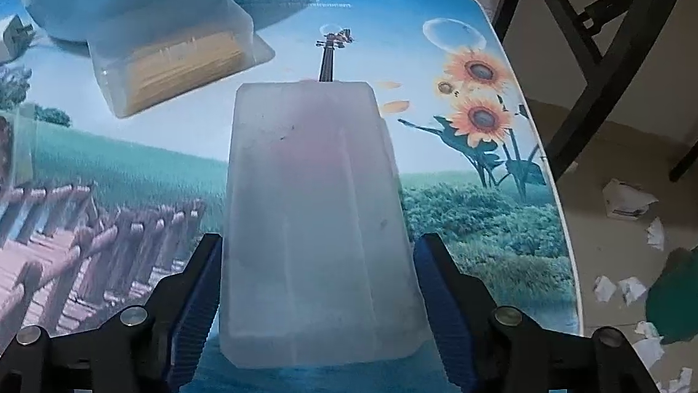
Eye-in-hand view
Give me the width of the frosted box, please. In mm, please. 67
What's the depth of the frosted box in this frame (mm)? 138
